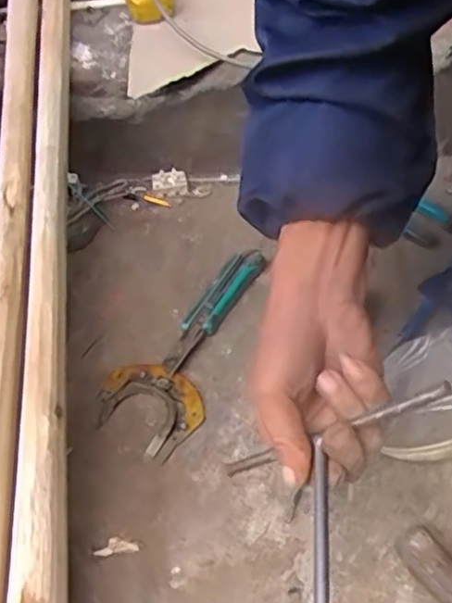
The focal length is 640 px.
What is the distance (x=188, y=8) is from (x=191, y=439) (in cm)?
56.3

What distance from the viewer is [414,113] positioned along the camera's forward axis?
18.05 inches

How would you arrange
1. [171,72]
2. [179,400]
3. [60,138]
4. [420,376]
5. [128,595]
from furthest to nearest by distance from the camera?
1. [171,72]
2. [60,138]
3. [179,400]
4. [420,376]
5. [128,595]

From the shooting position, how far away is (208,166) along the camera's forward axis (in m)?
0.859

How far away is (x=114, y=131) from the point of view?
32.13 inches

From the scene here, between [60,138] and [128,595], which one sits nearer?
[128,595]

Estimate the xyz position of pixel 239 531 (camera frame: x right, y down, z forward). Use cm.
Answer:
(1.1, 18.9, 52.8)

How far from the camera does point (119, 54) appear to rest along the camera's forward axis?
809mm

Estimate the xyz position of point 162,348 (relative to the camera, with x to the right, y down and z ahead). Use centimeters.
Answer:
(-6.6, 4.9, 66.3)

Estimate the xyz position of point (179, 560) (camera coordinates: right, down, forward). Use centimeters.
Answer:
(-3.8, 20.8, 51.3)

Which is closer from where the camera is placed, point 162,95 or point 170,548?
point 170,548

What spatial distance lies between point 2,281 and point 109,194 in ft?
0.889

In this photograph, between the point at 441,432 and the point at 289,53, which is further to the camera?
the point at 441,432

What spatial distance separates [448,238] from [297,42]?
0.393 m

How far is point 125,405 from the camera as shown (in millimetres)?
616

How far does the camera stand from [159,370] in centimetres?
63.7

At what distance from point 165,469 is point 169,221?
34.7 centimetres

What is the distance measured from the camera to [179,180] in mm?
844

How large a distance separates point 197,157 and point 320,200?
446 mm

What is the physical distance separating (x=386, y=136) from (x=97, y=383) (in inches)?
14.40

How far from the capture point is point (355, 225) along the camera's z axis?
436 mm

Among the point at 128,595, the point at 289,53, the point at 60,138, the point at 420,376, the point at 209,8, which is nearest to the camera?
the point at 289,53

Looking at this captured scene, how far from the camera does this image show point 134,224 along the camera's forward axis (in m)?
0.813
